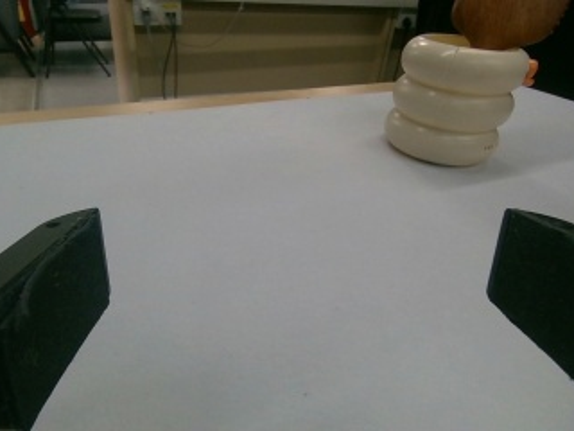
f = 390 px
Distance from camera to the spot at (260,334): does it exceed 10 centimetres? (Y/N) Y
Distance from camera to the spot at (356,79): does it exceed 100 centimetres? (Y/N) Y
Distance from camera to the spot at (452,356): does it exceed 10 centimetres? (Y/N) Y
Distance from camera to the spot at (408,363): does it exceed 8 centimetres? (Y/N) Y
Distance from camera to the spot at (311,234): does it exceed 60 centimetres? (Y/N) N
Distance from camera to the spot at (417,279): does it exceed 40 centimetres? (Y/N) N
